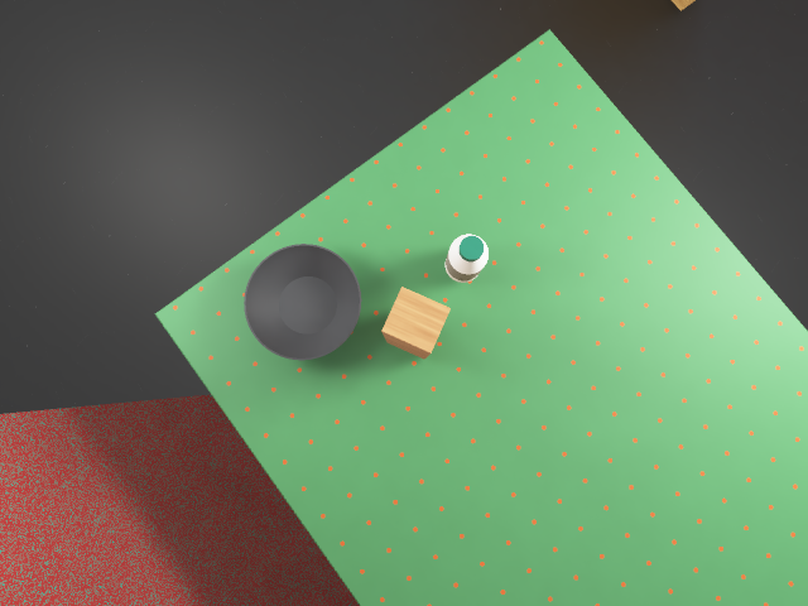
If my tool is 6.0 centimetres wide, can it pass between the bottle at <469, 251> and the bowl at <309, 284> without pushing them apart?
yep
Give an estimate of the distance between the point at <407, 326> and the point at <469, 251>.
15.3 centimetres
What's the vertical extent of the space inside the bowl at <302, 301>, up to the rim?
3.9 centimetres
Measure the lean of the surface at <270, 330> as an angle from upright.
43 degrees
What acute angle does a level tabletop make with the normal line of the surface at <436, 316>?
90 degrees
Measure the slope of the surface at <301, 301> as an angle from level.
0 degrees
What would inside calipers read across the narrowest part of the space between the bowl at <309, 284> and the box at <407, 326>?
4.4 centimetres
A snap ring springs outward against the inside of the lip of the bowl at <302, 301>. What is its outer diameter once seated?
14.9 centimetres
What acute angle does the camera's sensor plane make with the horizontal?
8 degrees
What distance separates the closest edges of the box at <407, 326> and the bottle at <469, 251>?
6.6 centimetres
